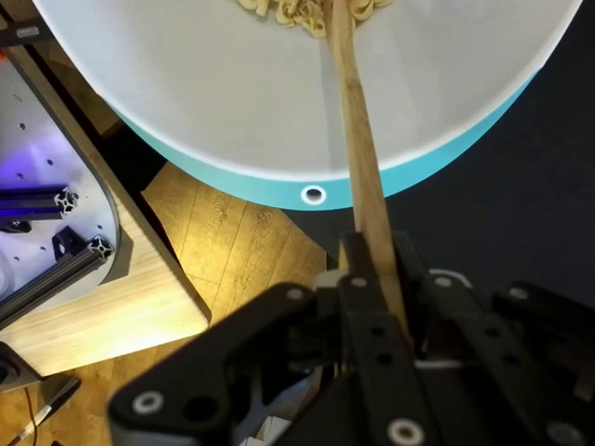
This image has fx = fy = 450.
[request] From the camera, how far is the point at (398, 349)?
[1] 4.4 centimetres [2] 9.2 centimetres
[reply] 2
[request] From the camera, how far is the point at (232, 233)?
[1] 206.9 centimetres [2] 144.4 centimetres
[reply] 2
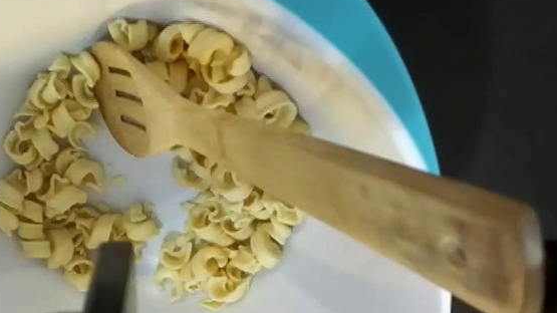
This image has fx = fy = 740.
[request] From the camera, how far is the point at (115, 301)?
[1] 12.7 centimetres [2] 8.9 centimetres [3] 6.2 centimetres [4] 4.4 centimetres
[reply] 1
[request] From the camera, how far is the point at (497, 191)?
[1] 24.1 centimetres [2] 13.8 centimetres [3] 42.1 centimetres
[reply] 3
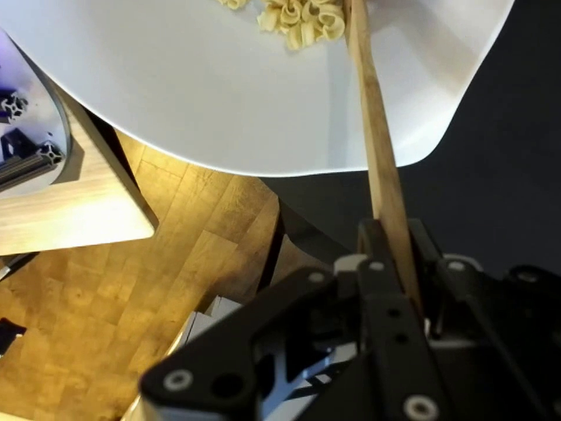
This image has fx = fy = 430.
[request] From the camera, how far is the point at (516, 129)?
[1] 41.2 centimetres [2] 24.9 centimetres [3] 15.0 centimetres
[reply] 1
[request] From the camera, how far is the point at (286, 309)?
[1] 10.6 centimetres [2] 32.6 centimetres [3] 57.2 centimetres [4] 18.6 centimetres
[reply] 1
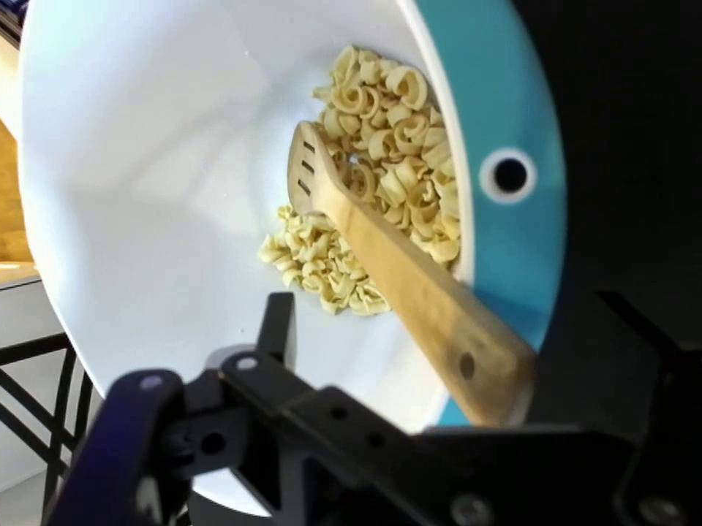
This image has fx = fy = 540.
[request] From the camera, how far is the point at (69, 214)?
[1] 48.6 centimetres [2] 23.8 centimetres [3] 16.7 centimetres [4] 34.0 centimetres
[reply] 4
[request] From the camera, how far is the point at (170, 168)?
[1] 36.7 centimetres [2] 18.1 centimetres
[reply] 1
